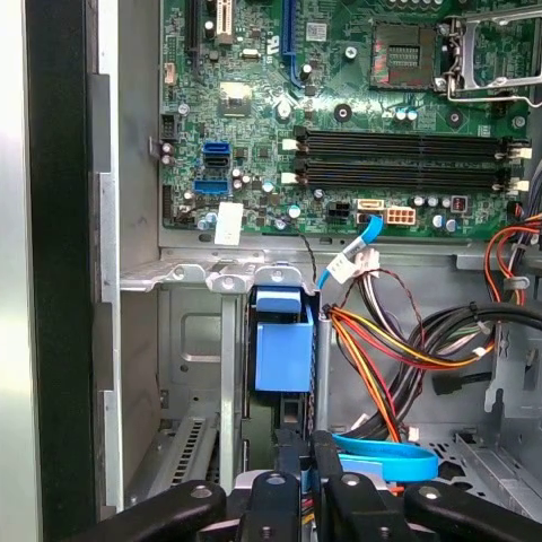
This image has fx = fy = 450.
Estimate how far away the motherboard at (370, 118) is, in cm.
29.7
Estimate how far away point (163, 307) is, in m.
0.321
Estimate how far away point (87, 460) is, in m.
0.155
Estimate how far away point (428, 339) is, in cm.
27.6
